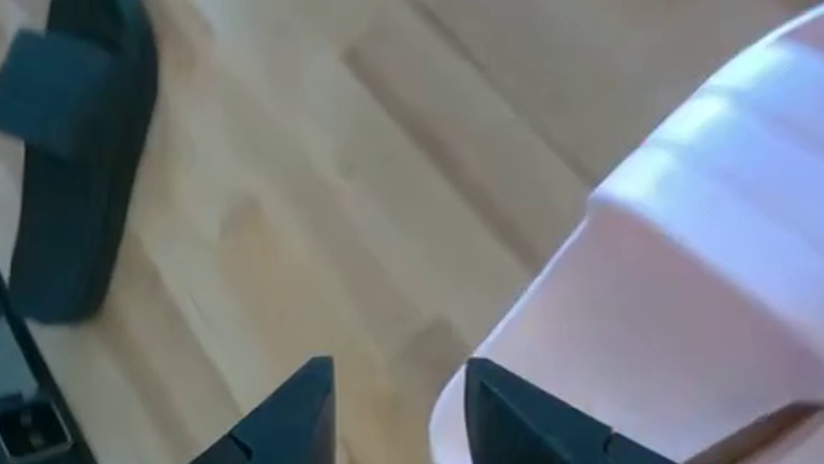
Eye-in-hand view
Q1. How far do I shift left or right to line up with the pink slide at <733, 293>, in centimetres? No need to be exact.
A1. right 10 centimetres

